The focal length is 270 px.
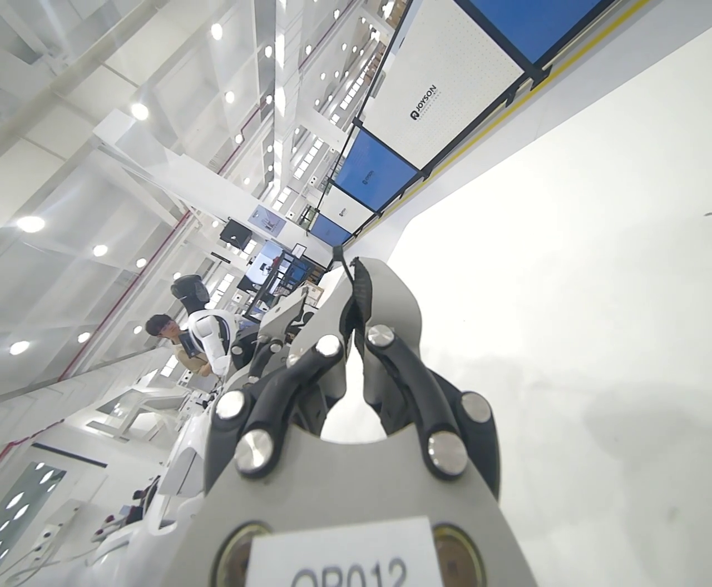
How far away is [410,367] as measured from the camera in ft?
0.256

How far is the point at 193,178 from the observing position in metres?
4.050

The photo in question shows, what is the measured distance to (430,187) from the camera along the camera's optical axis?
2.703m

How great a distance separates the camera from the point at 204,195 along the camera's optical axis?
13.727 ft

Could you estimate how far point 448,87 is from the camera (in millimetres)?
2107

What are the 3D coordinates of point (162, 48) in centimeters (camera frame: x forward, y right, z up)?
(321.5, -257.4, 300.2)

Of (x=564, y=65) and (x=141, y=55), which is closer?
(x=564, y=65)

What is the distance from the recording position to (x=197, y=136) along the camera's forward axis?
4.551 m

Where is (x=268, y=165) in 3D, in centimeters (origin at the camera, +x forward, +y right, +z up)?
(618.4, -224.4, 283.7)

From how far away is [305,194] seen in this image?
622.8 centimetres

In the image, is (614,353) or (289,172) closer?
(614,353)

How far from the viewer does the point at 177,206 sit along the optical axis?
501.2 cm

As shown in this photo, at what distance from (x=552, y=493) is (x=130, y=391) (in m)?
7.590

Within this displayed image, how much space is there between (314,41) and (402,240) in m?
6.750

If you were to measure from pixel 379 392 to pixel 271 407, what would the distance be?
3.7 centimetres

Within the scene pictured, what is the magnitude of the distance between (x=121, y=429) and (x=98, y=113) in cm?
558.9

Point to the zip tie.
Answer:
(340, 257)

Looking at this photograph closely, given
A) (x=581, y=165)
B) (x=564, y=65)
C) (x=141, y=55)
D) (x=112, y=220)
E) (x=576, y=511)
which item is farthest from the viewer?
(x=112, y=220)
